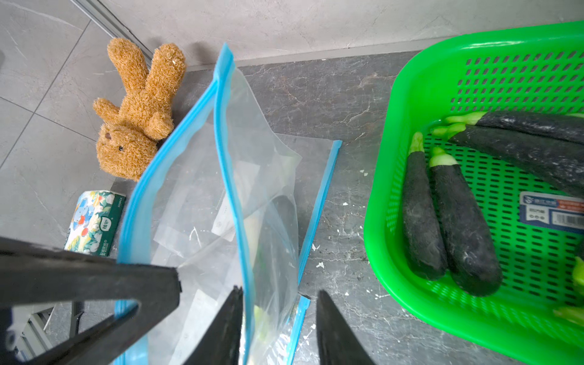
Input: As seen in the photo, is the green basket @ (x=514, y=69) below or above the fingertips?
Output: Above.
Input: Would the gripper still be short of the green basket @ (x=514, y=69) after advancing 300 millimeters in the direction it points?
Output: No.
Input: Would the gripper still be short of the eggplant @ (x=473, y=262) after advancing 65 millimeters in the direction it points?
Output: Yes.
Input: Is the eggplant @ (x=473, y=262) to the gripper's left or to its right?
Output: right
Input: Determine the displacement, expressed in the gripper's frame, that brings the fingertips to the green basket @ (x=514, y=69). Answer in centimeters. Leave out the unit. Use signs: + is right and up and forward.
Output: (+24.0, +9.2, +17.9)
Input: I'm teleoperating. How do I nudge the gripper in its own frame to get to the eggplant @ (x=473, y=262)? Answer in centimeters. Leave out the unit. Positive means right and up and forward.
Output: (+18.7, -6.6, +8.5)
